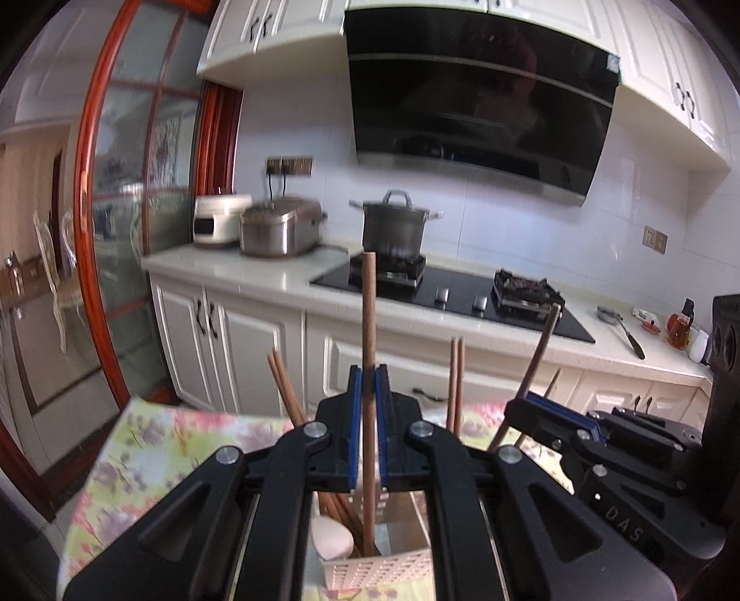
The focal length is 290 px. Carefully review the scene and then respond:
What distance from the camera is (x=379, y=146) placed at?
37.13 inches

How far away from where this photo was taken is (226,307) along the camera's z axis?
812 mm

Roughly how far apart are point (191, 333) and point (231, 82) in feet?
3.967

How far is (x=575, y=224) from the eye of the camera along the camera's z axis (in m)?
0.922

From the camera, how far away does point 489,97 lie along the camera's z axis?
673 mm

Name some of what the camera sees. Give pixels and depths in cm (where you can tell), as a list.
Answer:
- white counter [259,273]: 81.9 cm
- white slotted utensil basket [379,571]
- white spoon [331,539]: 13.1 cm
- steel pot [393,227]: 80.2 cm
- gas hob [463,287]: 86.6 cm
- upright brown chopstick [369,324]: 12.8 cm

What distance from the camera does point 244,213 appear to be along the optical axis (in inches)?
36.39

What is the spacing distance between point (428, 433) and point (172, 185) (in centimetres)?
153.6

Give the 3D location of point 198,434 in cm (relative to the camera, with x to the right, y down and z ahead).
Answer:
(-26.1, 20.0, 34.7)

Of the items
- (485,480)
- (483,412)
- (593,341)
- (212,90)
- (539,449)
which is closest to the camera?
(485,480)

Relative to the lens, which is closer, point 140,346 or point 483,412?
point 483,412

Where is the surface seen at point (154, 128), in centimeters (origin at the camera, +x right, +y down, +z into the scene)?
(-97.3, -80.0, 82.9)

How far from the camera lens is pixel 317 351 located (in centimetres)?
75.9

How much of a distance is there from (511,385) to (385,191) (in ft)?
2.883

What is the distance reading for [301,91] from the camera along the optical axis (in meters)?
1.045

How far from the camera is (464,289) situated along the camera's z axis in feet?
2.809

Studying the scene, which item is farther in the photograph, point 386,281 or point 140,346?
point 140,346

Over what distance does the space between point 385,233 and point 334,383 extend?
455 mm
